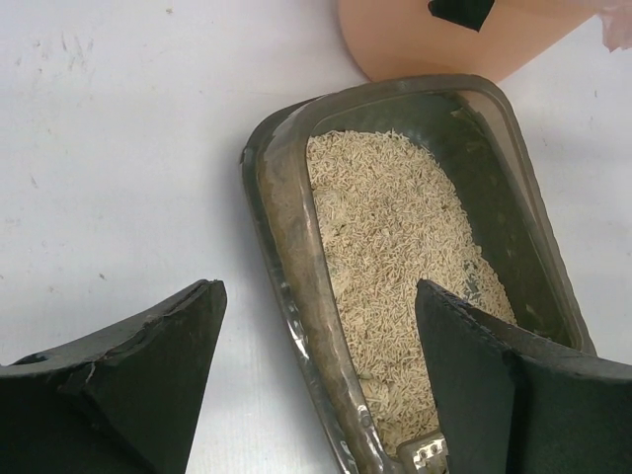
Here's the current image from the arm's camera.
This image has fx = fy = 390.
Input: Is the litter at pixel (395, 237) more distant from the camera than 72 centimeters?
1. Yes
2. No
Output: 2.
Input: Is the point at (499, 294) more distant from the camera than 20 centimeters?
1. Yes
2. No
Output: 1.
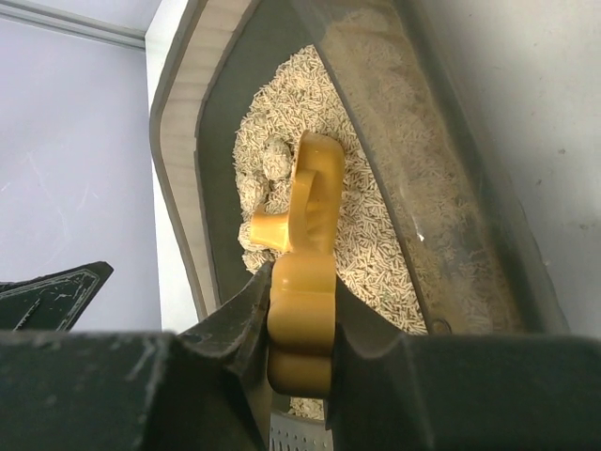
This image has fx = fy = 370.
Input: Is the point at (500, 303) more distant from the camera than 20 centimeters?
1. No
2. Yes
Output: 1.
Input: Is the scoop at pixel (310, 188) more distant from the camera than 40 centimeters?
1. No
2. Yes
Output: 1.
